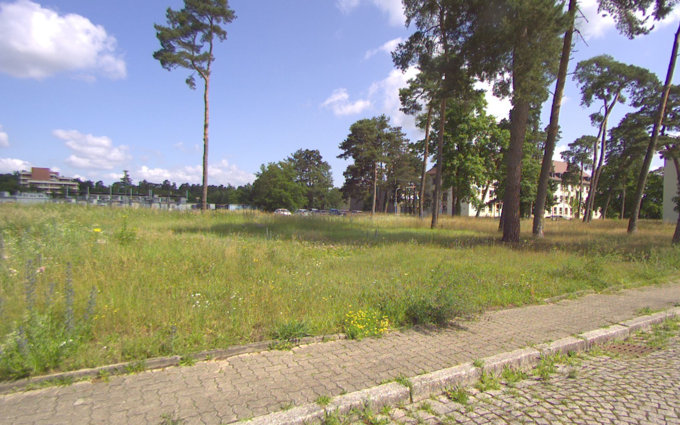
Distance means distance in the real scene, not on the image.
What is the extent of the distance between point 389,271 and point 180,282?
438 cm

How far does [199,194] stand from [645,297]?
3783 centimetres

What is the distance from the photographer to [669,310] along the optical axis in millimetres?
6340

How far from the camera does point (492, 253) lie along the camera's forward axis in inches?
476

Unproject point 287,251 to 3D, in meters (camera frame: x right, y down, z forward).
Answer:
(-1.63, 1.15, 12.08)

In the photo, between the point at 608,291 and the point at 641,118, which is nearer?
the point at 608,291

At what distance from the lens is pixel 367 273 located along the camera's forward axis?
28.0 feet

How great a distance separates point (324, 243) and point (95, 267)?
21.4ft

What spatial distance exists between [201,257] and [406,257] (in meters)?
5.06

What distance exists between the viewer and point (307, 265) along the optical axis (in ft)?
31.6

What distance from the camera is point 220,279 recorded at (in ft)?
23.6

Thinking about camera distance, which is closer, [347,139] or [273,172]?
[347,139]

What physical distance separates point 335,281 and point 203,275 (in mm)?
2488

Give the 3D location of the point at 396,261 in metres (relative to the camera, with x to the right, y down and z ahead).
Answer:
(1.43, 1.19, 9.93)

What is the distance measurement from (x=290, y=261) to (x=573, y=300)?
6212 mm

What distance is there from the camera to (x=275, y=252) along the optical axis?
11.2m

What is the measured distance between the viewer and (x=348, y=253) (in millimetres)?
12004

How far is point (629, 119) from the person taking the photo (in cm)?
5305

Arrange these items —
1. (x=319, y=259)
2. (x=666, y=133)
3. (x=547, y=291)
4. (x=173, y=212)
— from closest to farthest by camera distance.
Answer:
(x=547, y=291) → (x=319, y=259) → (x=173, y=212) → (x=666, y=133)

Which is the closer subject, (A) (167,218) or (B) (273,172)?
(A) (167,218)

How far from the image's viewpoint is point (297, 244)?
1328 cm

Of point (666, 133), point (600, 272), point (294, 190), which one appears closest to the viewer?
point (600, 272)

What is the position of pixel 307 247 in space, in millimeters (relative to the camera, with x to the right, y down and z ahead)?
(-978, 1016, 11777)
